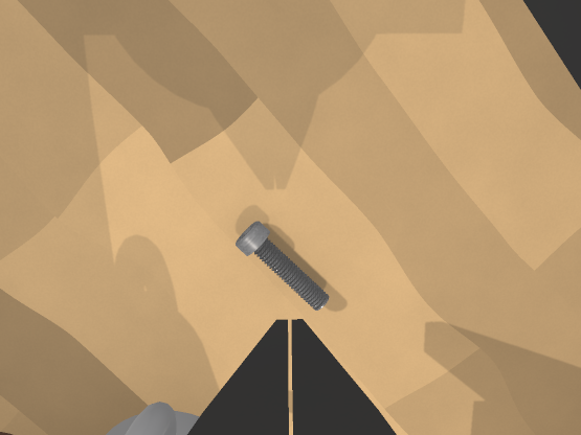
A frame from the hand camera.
> How far into the scene is the spot at 203,360, counting from the camera (inches)? Answer in a sentence.
Its depth is about 6.8 inches.
> If I'm looking through this camera, how far away is the bolt at pixel 281,265 (inches)? Answer in a sentence.
I'd say 6.0 inches.
> depth of the spot at 176,108
[inches] Answer in a sentence.
That's 5.8 inches.
> Give the depth of the spot at 35,93 relative to the camera. [inches] Tell me briefly.
Approximately 5.8 inches.
> Which lies at the greater depth: the spot at 274,16 or the spot at 399,328? Answer in a sentence.
The more distant is the spot at 399,328.
> What's the depth of the spot at 330,175 in this frame (inches)? Tell me briefly.
Approximately 6.1 inches.
> Tell me if the spot at 25,225 is beyond 10 inches from the camera. Reply YES or NO.
NO
